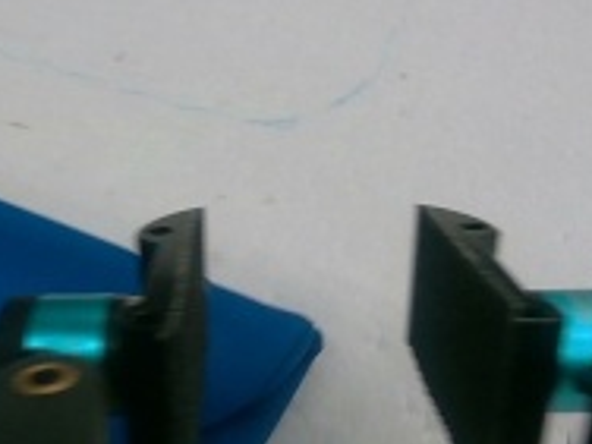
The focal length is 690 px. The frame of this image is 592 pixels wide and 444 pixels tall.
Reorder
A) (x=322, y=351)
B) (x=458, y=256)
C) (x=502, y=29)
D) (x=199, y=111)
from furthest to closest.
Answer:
(x=502, y=29) → (x=199, y=111) → (x=322, y=351) → (x=458, y=256)

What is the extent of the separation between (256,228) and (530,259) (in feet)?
0.215

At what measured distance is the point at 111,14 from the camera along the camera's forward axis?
228 millimetres

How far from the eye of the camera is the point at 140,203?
176 millimetres

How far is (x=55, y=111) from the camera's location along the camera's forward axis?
198 millimetres

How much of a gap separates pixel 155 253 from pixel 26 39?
157 mm

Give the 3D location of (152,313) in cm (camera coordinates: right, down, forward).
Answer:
(-1.7, 1.1, 8.1)

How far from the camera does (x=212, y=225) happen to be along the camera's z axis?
171mm

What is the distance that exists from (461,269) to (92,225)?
10.6 centimetres

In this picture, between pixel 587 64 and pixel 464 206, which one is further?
pixel 587 64

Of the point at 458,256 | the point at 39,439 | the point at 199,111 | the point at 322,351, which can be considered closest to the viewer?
the point at 39,439

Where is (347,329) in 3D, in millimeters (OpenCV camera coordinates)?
(11, 24, 153)

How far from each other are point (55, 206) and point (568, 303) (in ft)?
0.431

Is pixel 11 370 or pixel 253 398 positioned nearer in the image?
pixel 11 370

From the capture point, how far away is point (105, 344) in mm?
79

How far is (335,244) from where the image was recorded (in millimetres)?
168

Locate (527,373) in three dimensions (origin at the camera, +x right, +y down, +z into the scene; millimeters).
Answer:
(27, 18, 82)

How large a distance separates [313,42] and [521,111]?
0.215 ft

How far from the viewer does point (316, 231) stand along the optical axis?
0.558 feet

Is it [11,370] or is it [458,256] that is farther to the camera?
[458,256]

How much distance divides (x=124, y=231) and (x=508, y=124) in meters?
0.108

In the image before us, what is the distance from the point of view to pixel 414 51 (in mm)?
215

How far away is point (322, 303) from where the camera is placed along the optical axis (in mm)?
157
